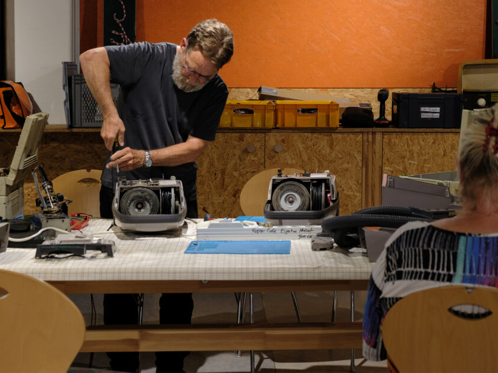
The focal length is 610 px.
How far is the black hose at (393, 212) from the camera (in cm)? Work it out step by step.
Edge pixels: (355, 212), (434, 216)
Real size: about 26.6 cm
Size in the image = sqrt((434 - 355)^2 + (216 - 212)^2) = 79 px
Distance from the camera = focal length * real size / size in the image = 610 * 26.6 / 79 = 205.4 cm
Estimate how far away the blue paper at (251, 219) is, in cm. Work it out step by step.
Edge pixels: (235, 218), (265, 219)
Real size: about 13.1 cm
Size in the image = sqrt((265 - 235)^2 + (219 - 218)^2) = 30 px
Distance from the camera = focal length * real size / size in the image = 610 * 13.1 / 30 = 266.4 cm
